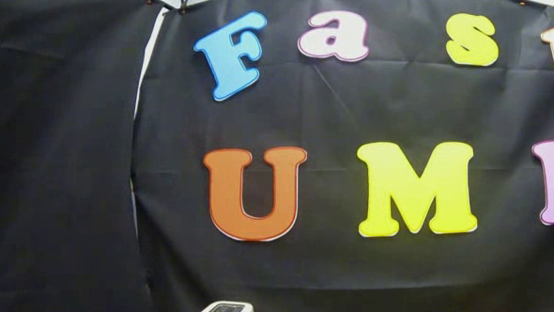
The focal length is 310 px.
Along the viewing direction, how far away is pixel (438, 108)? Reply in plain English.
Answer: In this image, the depth of pixel (438, 108) is roughly 29.1 in.
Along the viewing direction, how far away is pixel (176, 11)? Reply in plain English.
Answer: In this image, the depth of pixel (176, 11) is roughly 41.4 in.
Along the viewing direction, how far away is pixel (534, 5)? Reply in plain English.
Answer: In this image, the depth of pixel (534, 5) is roughly 27.5 in.
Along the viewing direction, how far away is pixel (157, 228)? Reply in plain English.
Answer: In this image, the depth of pixel (157, 228) is roughly 32.5 in.
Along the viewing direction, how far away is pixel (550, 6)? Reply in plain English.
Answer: In this image, the depth of pixel (550, 6) is roughly 26.0 in.
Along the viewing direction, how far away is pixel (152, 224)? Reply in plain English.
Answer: In this image, the depth of pixel (152, 224) is roughly 32.8 in.
